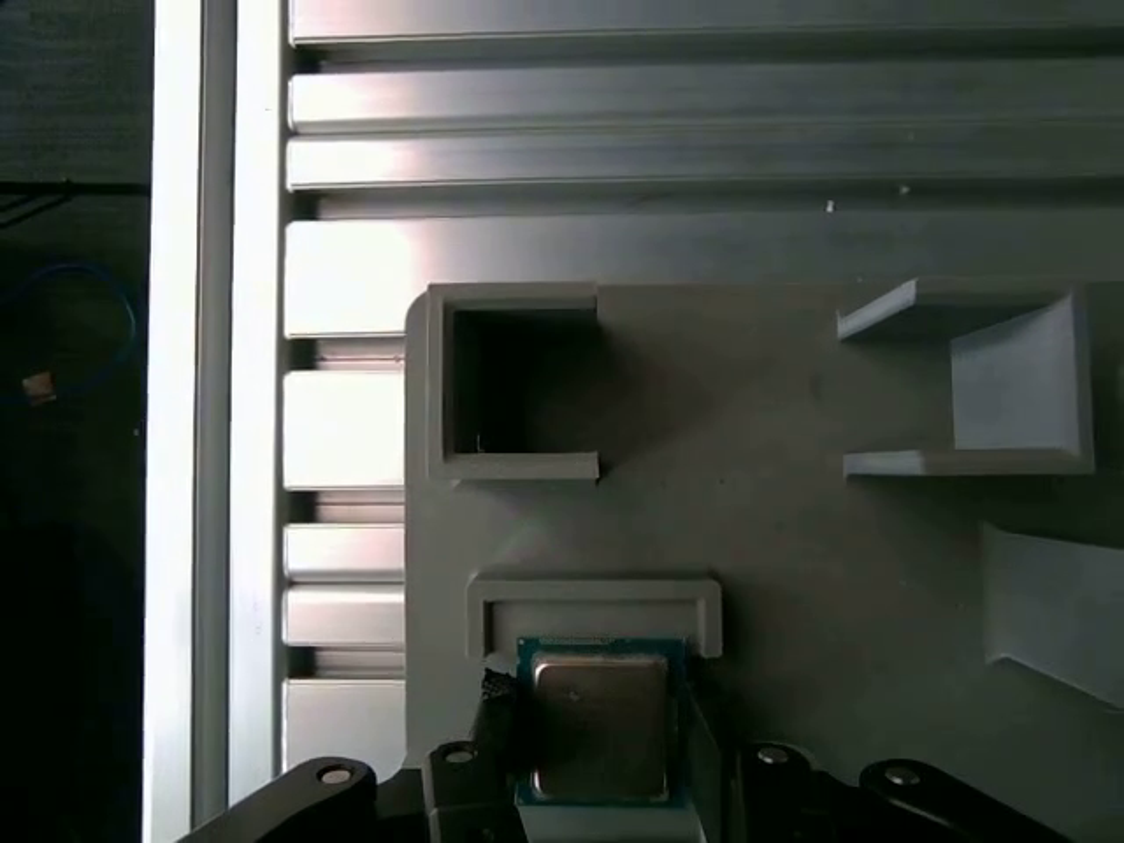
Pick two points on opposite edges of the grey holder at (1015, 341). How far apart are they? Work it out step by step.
Actual size ≈ 3.7 cm
Edge pixels: (962, 282), (966, 475)
Size in the image = √((966 − 962)² + (475 − 282)²) = 193 px
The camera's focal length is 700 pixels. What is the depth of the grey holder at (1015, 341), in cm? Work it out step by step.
Distance from the camera = focal length × actual size / size in the image = 700 × 3.7 / 193 = 13.4 cm
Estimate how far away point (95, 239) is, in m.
1.08
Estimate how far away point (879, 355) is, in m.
0.17
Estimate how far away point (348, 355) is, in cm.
18.5
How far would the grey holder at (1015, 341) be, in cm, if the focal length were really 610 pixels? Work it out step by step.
Distance from the camera = focal length × actual size / size in the image = 610 × 3.7 / 193 = 11.7 cm
